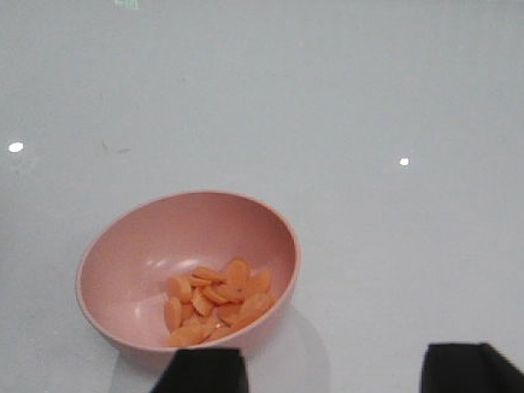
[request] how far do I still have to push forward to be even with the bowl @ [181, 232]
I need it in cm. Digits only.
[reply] 29
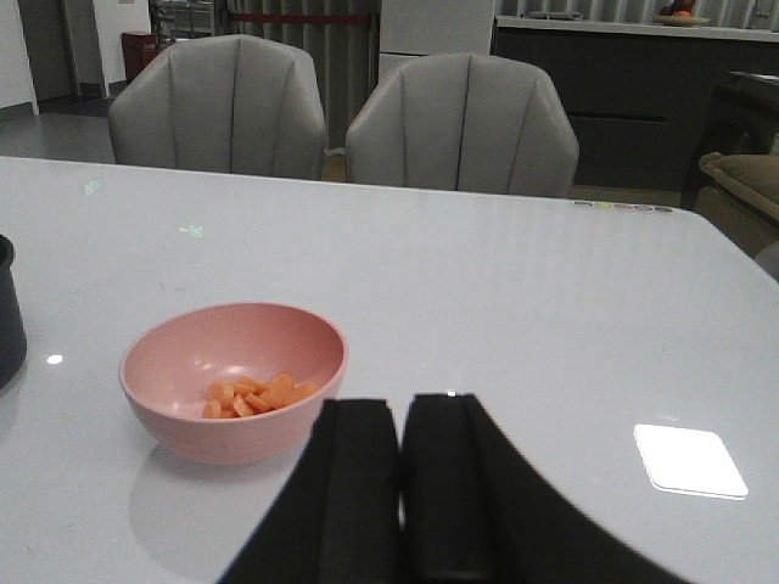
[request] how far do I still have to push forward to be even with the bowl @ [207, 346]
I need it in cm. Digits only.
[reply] 27
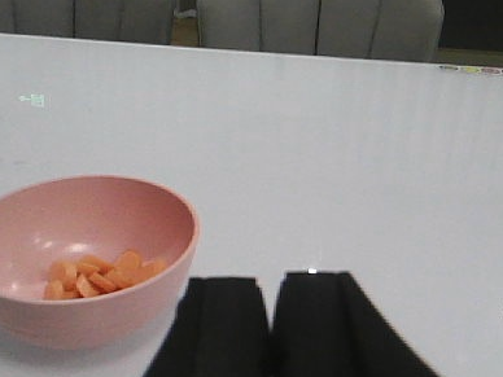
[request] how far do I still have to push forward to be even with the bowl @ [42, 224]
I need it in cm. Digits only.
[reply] 27
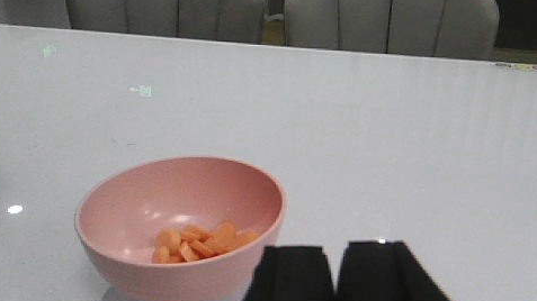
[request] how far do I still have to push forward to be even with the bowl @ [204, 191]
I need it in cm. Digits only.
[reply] 28
